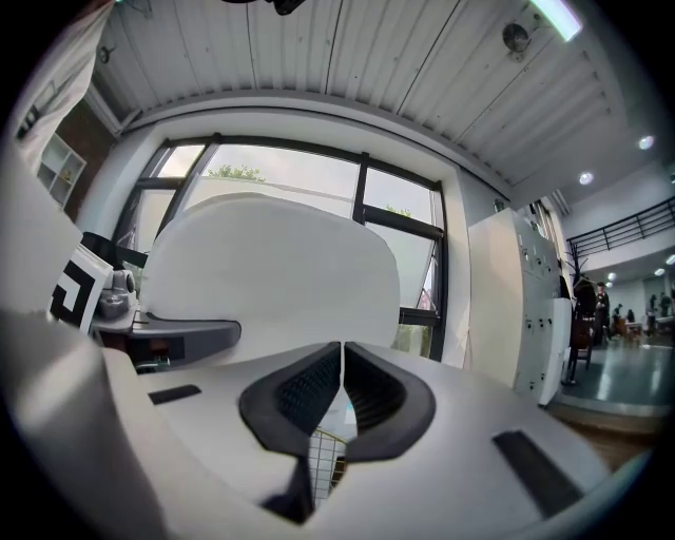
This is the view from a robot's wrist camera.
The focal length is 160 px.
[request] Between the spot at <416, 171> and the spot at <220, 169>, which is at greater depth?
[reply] That's the spot at <416, 171>.
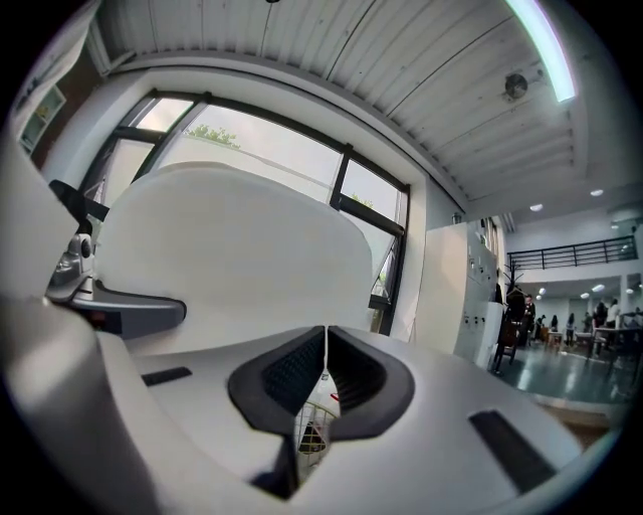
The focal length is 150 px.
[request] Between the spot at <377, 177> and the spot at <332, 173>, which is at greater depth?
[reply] That's the spot at <377, 177>.
